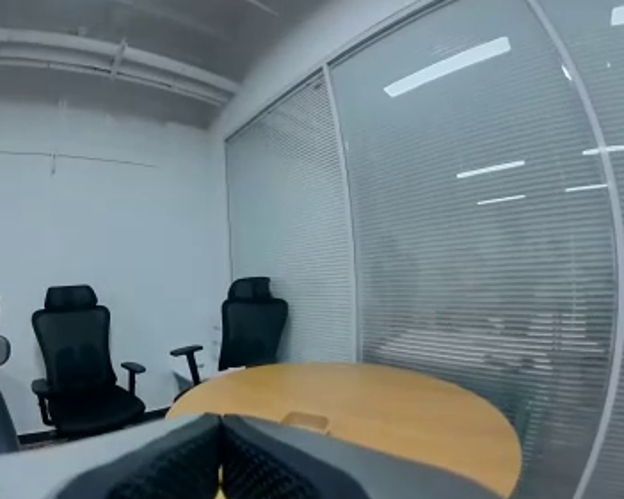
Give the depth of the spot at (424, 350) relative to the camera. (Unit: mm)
1187 millimeters.
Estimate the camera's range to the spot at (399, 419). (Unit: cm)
It's roughly 69.3 centimeters from the lens.
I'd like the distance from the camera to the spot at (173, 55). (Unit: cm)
Its depth is about 202.6 centimeters.
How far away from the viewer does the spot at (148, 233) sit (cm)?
Maybe 186.4 centimeters.
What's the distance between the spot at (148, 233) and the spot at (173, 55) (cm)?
Best guess: 172.5 centimeters.
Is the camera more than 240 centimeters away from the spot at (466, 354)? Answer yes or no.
No.
